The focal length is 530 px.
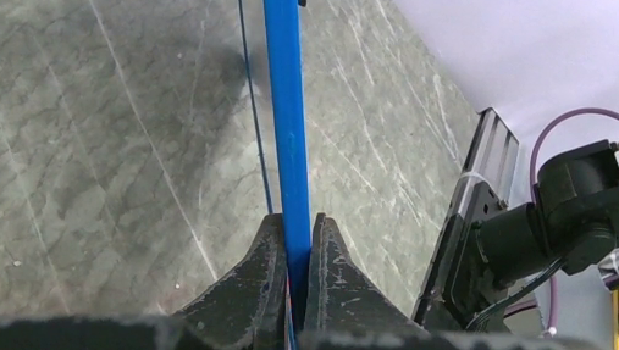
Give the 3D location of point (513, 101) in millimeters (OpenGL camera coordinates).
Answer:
(283, 102, -716)

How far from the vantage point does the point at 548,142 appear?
28.57 inches

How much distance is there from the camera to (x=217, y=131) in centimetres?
34.5

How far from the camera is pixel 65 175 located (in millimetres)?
259

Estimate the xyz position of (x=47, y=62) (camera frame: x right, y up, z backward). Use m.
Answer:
(-0.137, 0.059, -0.280)

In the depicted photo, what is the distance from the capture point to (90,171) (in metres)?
0.269

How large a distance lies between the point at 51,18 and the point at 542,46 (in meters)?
0.580

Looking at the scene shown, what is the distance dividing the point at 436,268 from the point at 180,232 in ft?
0.796

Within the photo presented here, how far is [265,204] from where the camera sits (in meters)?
0.344

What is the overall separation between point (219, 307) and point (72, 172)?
207 millimetres

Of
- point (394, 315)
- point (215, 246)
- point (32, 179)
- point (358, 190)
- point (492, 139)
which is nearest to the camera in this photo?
point (394, 315)

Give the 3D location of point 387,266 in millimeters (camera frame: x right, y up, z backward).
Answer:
(61, -70, -405)

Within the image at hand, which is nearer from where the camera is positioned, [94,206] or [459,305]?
[94,206]

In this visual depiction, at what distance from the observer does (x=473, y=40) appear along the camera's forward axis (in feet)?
2.251

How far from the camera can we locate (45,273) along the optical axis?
0.766 feet

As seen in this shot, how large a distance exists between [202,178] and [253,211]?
0.040m

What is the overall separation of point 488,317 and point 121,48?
1.148 ft

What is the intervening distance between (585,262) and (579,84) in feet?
1.097

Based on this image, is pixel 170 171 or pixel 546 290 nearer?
pixel 170 171

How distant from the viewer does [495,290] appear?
47.6 centimetres

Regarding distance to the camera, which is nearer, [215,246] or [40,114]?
[40,114]

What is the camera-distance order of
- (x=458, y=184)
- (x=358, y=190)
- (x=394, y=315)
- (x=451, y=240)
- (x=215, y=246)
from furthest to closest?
(x=458, y=184)
(x=451, y=240)
(x=358, y=190)
(x=215, y=246)
(x=394, y=315)

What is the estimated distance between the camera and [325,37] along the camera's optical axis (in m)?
0.498
